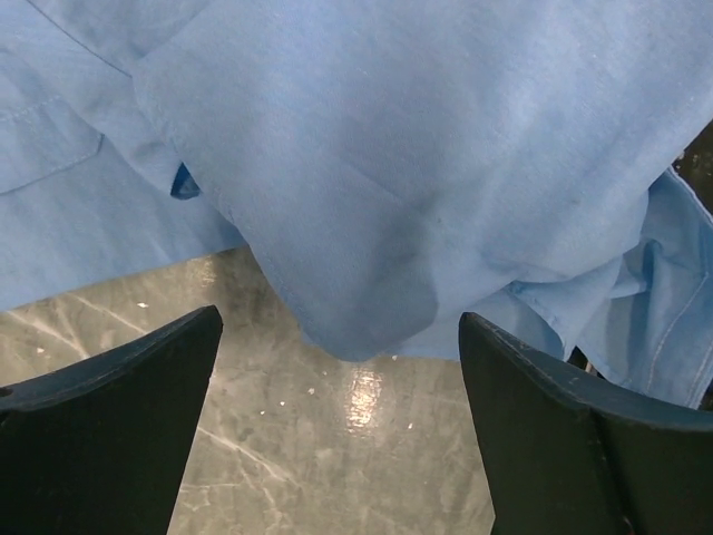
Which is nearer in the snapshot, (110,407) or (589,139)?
(110,407)

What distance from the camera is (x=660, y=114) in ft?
0.481

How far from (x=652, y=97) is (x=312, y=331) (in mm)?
146

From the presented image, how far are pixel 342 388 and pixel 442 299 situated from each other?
0.074 metres

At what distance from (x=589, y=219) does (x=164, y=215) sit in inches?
6.96

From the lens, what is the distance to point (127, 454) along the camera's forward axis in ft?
0.302

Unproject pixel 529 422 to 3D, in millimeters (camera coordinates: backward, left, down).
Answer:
(-89, -36, 31)

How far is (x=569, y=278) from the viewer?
0.190 m

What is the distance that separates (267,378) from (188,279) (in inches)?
2.37

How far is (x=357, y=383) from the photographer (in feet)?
0.713

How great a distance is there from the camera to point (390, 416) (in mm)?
222

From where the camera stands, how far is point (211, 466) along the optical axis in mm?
213

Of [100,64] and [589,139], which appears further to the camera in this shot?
[100,64]

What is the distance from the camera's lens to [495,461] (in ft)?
0.369

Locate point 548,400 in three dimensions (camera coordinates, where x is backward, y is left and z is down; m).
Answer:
(-0.081, -0.036, 0.024)

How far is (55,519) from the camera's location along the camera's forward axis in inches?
2.92

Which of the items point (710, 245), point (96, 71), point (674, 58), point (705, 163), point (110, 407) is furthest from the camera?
point (705, 163)

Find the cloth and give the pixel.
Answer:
(379, 168)
